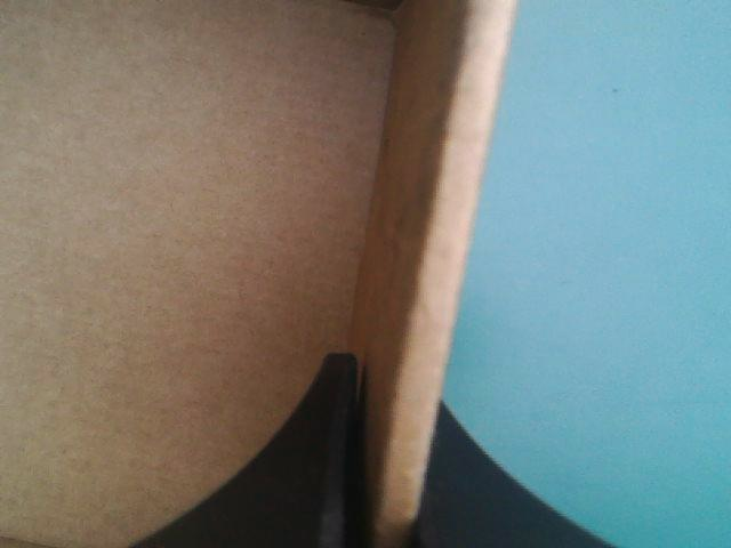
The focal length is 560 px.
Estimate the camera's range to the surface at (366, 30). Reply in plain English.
The surface at (366, 30) has a depth from the camera of 153mm.
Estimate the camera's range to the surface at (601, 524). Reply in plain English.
The surface at (601, 524) has a depth from the camera of 185mm.
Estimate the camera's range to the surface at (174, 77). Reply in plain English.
The surface at (174, 77) has a depth from the camera of 153mm.
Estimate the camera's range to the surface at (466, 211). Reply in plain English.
The surface at (466, 211) has a depth from the camera of 61mm.
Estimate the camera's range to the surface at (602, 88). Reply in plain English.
The surface at (602, 88) has a depth from the camera of 184mm.
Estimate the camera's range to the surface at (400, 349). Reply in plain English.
The surface at (400, 349) has a depth from the camera of 67mm.
